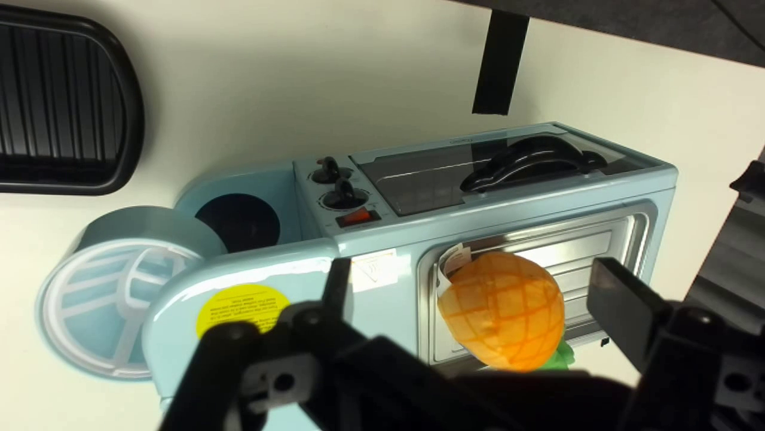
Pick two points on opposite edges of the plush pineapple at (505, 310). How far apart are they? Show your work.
Real size ~ 9.4 cm
Edges: (436, 301), (565, 318)
Size in pixels = sqrt((565 - 436)**2 + (318 - 301)**2) = 130 px
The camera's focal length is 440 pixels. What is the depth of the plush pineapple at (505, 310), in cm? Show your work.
Distance = focal length * real size / size in pixels = 440 * 9.4 / 130 = 31.8 cm
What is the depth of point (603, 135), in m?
0.587
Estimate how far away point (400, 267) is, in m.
0.325
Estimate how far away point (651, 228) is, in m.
0.380
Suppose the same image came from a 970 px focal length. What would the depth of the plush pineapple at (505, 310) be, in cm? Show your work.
Distance = focal length * real size / size in pixels = 970 * 9.4 / 130 = 70.1 cm
